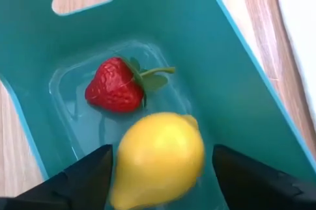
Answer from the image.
How far off is the teal tupperware at (21, 78) from the red strawberry at (115, 85) in cm? -> 4.6 centimeters
How far should the jaws open to grab the yellow lemon at (160, 159) in cm? -> 4.5 centimeters
